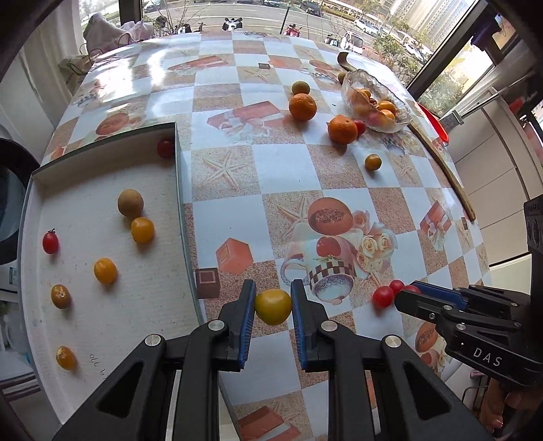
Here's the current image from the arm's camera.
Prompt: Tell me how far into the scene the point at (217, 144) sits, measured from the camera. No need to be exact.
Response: 21 centimeters from the camera.

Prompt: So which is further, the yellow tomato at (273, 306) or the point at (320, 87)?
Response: the point at (320, 87)

